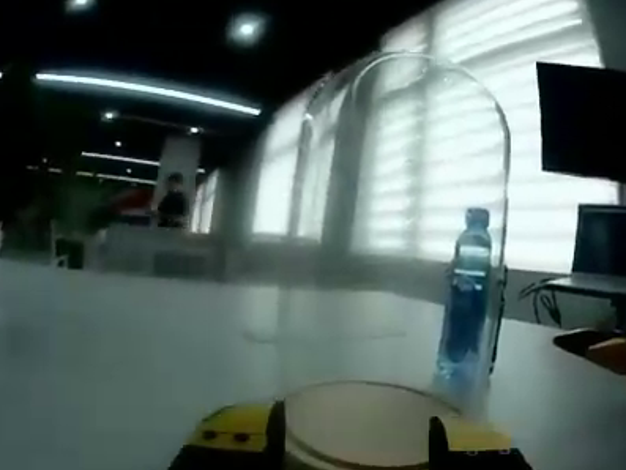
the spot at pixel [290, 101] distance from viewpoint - 3984 mm
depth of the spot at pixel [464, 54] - 1702 mm
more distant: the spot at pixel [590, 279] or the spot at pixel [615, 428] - the spot at pixel [590, 279]
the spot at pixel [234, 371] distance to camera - 341 mm
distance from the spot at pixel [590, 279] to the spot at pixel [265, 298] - 901 mm
